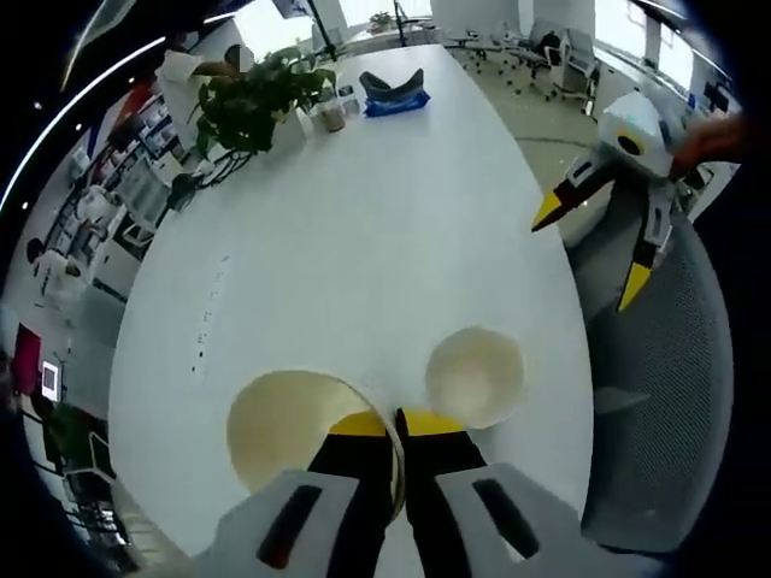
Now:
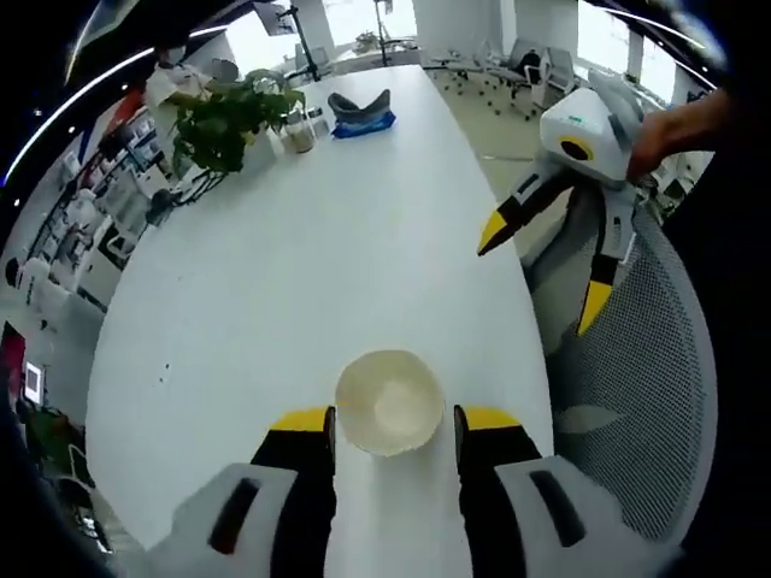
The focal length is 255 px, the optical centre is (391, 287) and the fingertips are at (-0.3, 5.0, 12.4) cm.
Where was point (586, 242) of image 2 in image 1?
[627, 228]
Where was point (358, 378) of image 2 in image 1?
[449, 355]
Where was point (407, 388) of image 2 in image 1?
[493, 364]
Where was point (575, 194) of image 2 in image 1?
[617, 184]
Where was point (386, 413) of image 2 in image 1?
[469, 390]
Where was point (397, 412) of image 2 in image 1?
[480, 388]
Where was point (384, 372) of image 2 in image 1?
[475, 349]
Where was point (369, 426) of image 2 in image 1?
[454, 402]
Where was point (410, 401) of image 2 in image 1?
[494, 377]
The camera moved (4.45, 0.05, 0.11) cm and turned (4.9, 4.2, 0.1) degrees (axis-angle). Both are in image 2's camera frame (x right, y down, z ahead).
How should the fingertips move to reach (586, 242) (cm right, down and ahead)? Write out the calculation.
Match in image 1: (627, 228)
Lens distortion: too large to triangulate
Depth ≈ 21.3 cm
Right of the camera ≈ 21.0 cm
Down from the camera ≈ -4.8 cm
Offset = (right, down, depth) - fingertips = (21.0, -4.8, 21.3) - (-0.3, 5.0, 12.4) = (21.3, -9.8, 8.9) cm
Would the fingertips close on that exact spot? no
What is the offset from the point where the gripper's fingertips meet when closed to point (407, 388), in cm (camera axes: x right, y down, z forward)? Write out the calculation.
Match in image 1: (493, 364)
Lens distortion: too large to triangulate
Depth ≈ 17.2 cm
Right of the camera ≈ 1.1 cm
Down from the camera ≈ 7.2 cm
Offset = (right, down, depth) - fingertips = (1.1, 7.2, 17.2) - (-0.3, 5.0, 12.4) = (1.4, 2.2, 4.8) cm
Would the fingertips close on that exact spot? no
